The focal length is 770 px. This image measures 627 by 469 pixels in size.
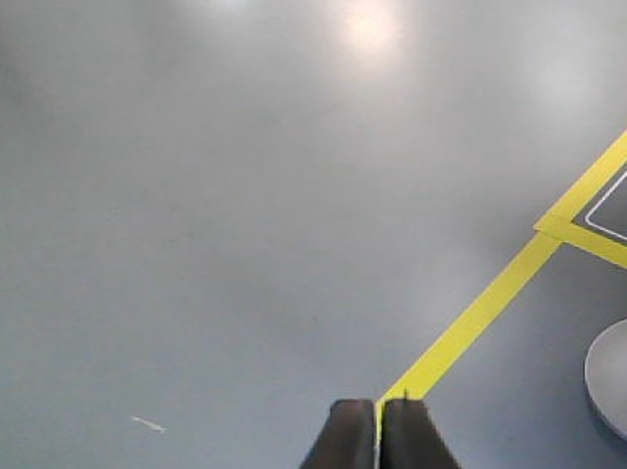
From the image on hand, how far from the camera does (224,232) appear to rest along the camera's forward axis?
5.412 feet

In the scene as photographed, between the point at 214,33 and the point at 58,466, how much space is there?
1419 mm

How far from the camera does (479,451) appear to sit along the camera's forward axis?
117.5 centimetres

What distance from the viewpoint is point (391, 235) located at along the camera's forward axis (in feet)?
5.15

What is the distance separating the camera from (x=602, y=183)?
159.0 centimetres

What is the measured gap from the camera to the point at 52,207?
1792 mm

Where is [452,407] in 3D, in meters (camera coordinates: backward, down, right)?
(-1.243, 0.284, 0.228)

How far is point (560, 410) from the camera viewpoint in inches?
47.38

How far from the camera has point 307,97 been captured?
1997 mm

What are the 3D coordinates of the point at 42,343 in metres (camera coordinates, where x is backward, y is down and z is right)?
(-1.482, 0.203, -0.496)

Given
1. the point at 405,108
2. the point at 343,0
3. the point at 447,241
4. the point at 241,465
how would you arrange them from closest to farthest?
the point at 241,465 → the point at 447,241 → the point at 405,108 → the point at 343,0

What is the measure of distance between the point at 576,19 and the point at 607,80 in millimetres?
318

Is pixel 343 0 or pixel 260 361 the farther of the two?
pixel 343 0

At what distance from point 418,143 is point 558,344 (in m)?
0.66

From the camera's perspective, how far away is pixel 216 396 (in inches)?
52.29

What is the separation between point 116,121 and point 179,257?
576 mm

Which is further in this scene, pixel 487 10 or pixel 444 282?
pixel 487 10

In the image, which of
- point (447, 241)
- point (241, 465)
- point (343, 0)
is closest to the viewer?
point (241, 465)

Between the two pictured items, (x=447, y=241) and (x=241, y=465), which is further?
(x=447, y=241)

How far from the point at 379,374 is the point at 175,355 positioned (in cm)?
37.1

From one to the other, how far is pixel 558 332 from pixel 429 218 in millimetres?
392

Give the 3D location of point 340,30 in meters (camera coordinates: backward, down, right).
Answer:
(-2.235, -0.582, 0.079)

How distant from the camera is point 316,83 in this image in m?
2.04
